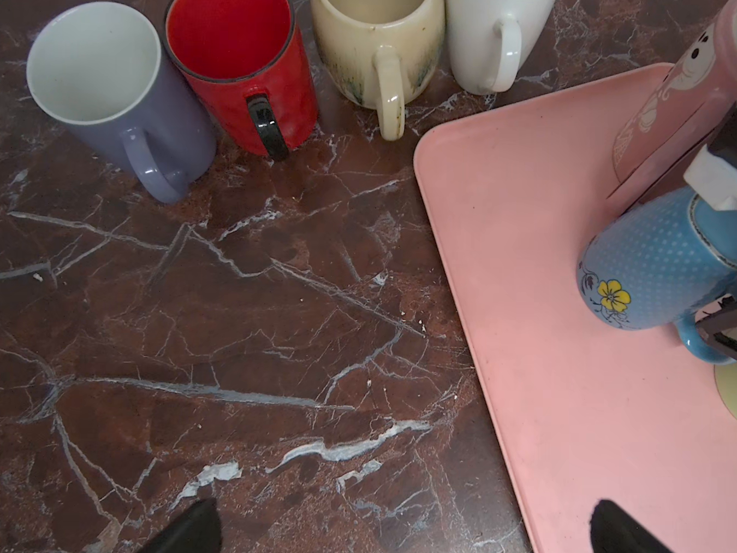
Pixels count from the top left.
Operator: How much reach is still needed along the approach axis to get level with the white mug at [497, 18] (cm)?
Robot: Roughly 24.4 cm.
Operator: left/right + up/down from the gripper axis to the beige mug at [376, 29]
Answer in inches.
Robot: It's 0.7 in left and 5.3 in up in the gripper's frame.
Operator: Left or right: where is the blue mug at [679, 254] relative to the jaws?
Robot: Right, no doubt.
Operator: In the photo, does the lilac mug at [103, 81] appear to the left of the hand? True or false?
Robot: True.
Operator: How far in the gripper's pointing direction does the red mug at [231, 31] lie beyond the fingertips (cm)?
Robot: That'd be 28.5 cm.
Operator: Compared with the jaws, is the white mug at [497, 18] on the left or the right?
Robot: I'm going with right.
